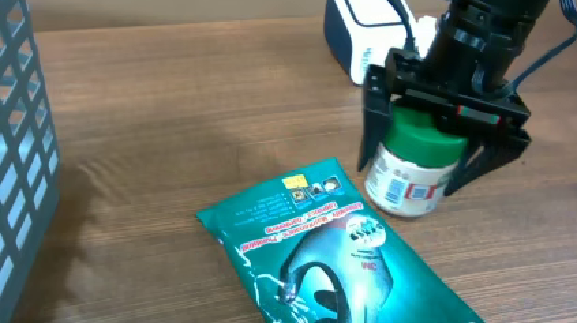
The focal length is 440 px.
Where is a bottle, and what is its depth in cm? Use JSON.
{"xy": [418, 156], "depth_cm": 33.6}
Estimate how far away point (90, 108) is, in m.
0.475
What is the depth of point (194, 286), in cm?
32.8
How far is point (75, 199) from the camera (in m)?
0.382
